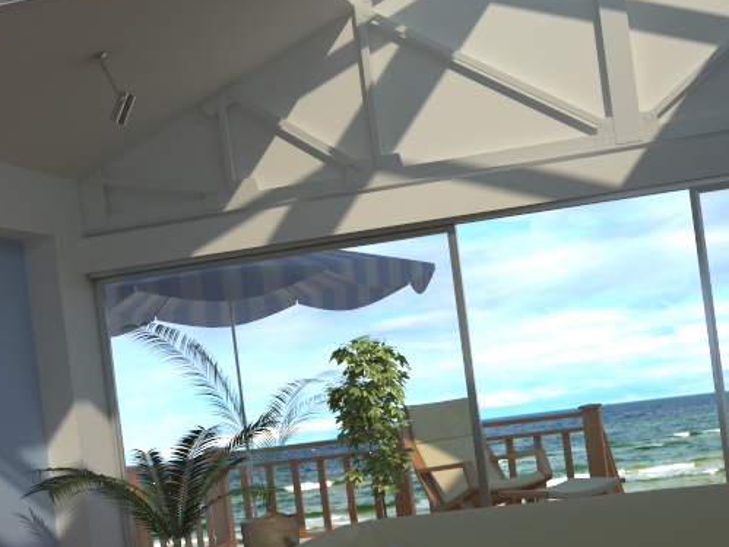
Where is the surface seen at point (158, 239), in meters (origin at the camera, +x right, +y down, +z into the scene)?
(-1.18, -0.19, 7.51)

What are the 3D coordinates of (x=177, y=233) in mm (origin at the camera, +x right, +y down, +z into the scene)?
(-1069, -226, 7487)

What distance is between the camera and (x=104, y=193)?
25.4 feet

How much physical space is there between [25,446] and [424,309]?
2312mm

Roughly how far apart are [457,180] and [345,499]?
189 cm

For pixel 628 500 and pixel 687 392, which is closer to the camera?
pixel 628 500

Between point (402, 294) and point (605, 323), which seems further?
point (605, 323)

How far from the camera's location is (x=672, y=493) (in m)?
4.48

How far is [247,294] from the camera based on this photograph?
295 inches

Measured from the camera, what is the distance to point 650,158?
267 inches

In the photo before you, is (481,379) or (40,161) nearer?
(40,161)

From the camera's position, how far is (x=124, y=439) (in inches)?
301

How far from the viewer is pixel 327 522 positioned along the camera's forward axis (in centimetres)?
729

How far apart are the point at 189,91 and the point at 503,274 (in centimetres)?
676

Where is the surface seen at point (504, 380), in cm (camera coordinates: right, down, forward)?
(146, 112, 1343)

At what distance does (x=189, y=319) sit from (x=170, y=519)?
151 cm

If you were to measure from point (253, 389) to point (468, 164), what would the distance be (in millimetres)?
1778

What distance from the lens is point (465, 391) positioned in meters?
7.11

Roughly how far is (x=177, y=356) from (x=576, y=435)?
6.72 m

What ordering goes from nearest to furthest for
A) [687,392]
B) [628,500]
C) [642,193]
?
[628,500] < [642,193] < [687,392]

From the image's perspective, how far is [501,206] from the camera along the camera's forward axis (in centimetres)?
699

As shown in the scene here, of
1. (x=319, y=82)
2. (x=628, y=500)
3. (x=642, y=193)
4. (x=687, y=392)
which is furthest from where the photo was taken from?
(x=687, y=392)

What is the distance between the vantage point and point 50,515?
23.7 feet
